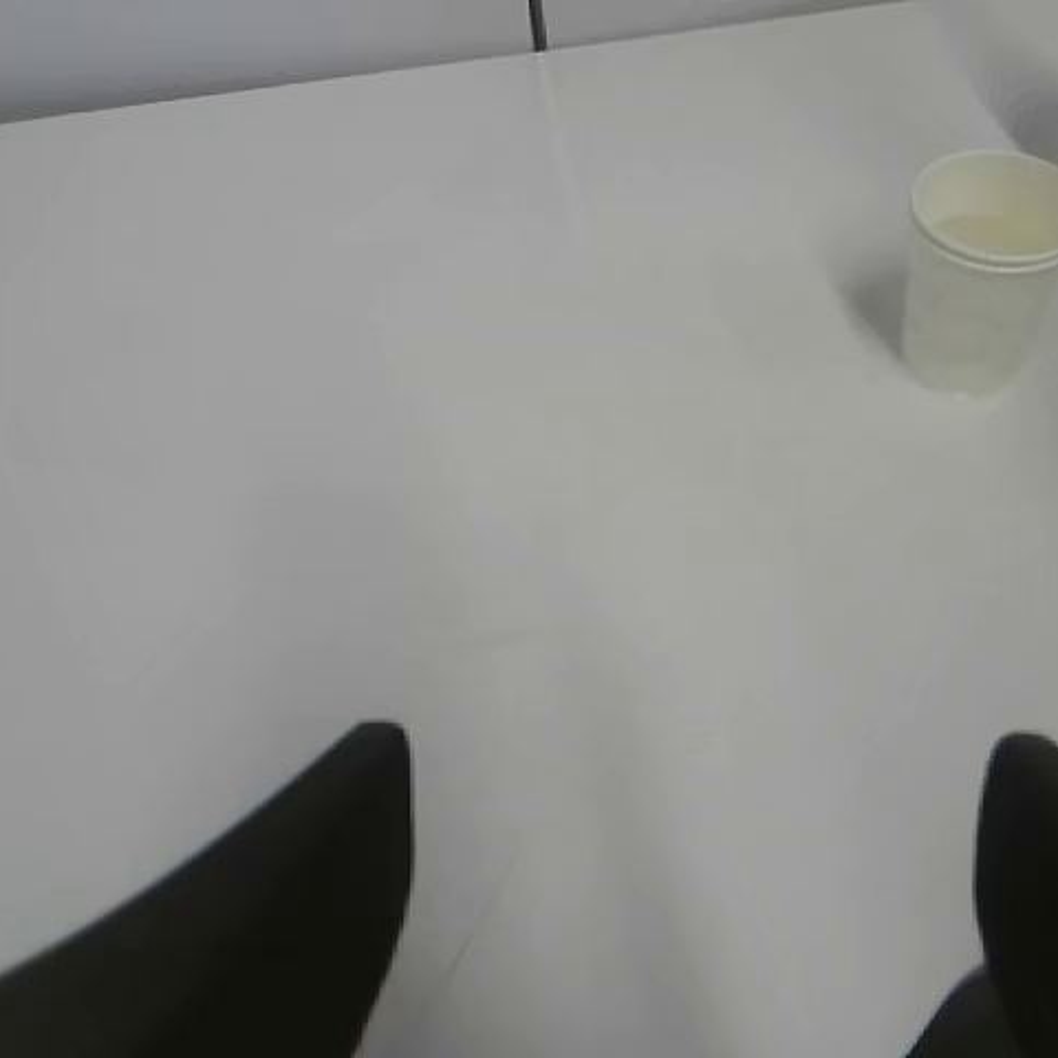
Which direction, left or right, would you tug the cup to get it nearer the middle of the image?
Left.

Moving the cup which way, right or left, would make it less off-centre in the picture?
Left.

